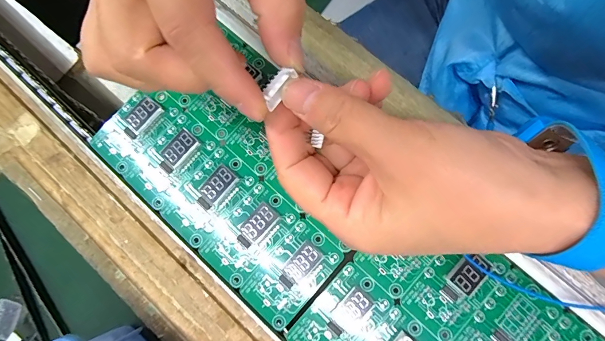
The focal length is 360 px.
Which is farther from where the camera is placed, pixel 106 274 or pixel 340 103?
pixel 106 274

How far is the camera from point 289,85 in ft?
0.487

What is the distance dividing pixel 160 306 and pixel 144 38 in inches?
6.29

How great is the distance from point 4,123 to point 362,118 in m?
0.256

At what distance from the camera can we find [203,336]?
0.214 m

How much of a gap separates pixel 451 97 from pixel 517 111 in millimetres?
68

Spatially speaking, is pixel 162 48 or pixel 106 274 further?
pixel 106 274

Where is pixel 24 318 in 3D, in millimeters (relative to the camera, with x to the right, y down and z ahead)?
(-173, 92, 222)

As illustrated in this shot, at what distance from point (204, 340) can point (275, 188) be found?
0.100 metres

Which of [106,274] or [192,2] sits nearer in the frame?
[192,2]

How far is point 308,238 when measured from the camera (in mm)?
228

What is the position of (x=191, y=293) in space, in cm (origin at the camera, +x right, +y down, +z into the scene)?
(-6.8, 7.4, 21.8)

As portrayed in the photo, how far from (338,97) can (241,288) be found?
5.60 inches

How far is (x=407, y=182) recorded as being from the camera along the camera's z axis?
0.445ft

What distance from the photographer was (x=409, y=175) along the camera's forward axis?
0.442 feet

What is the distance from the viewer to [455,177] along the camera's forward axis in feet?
0.427

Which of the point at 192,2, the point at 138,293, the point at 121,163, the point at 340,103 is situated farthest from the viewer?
the point at 121,163

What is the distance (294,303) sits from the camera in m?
0.222

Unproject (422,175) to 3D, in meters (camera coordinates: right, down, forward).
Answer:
(0.044, 0.002, 0.133)

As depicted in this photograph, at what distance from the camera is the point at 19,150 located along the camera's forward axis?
24.2cm

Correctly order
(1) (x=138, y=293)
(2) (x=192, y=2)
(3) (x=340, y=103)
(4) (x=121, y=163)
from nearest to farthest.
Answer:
(2) (x=192, y=2), (3) (x=340, y=103), (1) (x=138, y=293), (4) (x=121, y=163)

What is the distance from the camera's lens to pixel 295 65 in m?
0.148

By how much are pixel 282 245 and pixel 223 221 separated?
1.64 inches
